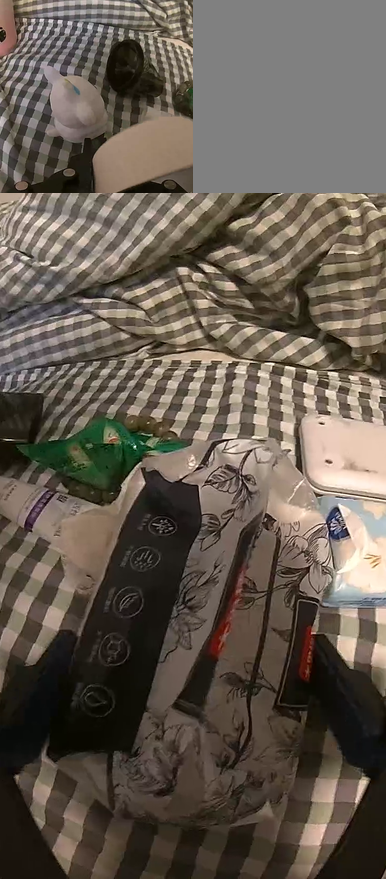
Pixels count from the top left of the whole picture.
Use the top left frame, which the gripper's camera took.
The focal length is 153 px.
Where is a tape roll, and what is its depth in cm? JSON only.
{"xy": [151, 151], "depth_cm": 6.9}
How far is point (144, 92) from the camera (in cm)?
16.7
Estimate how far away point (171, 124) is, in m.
0.080
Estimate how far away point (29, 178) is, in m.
0.112
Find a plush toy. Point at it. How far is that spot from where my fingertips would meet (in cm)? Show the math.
Where the fingertips would meet: pixel (93, 143), depth ≈ 13.1 cm
Plush toy: pixel (79, 107), depth ≈ 9.7 cm
Forward = object depth - fingertip depth = 9.7 - 13.1 = -3.4 cm
Right of the fingertips ≈ -0.8 cm
Down from the fingertips ≈ -3.2 cm
Straight-line distance = sqrt(forward^2 + right^2 + down^2) = sqrt((-3.4)^2 + (-0.8)^2 + (-3.2)^2) = 4.7 cm
